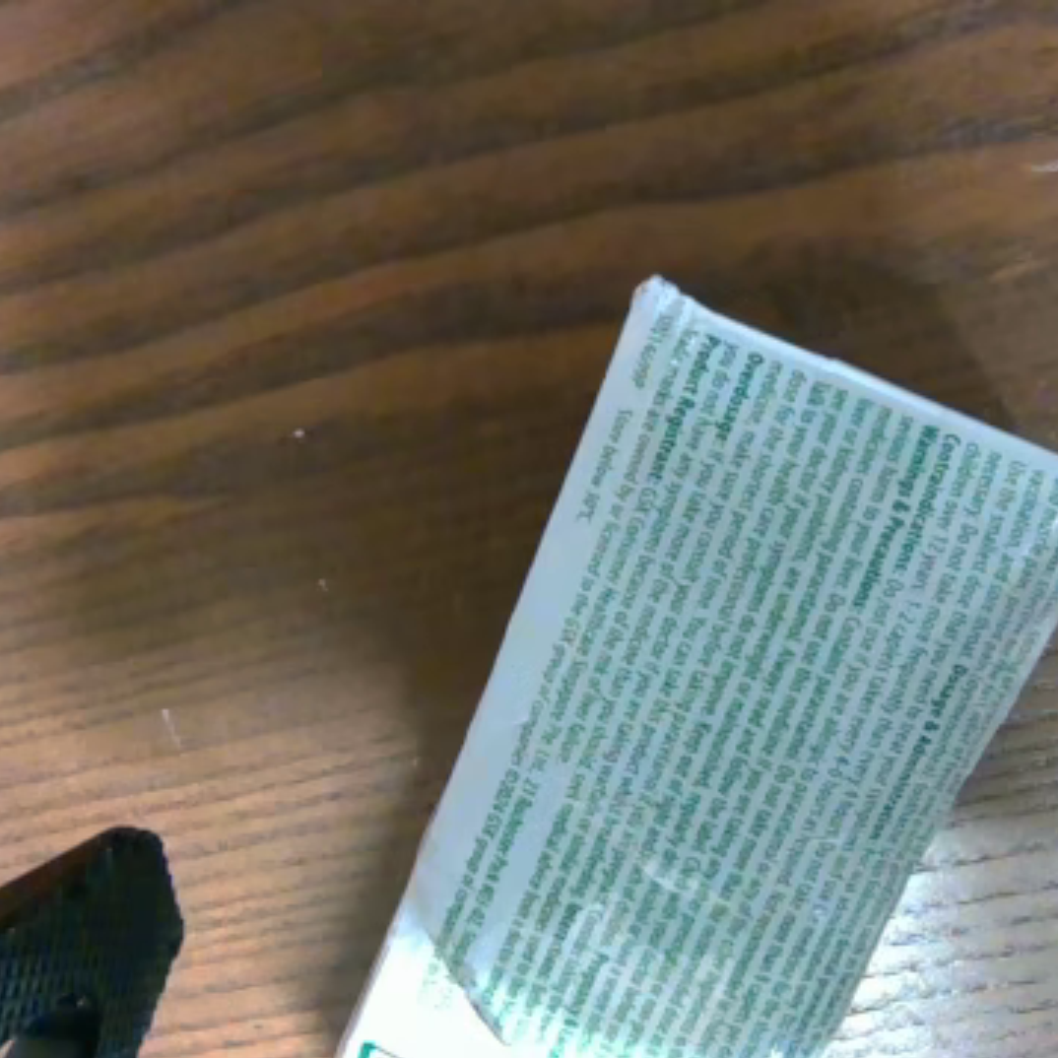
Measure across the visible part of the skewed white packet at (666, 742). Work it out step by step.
Real span: about 4.6 cm
Opposite edges: (495, 668), (921, 852)
Span in the image = sqrt((921 - 495)^2 + (852 - 668)^2) = 464 px
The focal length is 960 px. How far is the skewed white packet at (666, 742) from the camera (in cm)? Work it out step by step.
Distance from the camera = focal length * real span / span in the image = 960 * 4.6 / 464 = 9.5 cm
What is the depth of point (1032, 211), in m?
0.112
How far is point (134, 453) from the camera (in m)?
0.128
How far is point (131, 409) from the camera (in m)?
0.127
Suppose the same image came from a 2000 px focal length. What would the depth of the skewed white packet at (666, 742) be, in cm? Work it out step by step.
Distance from the camera = focal length * real span / span in the image = 2000 * 4.6 / 464 = 19.8 cm
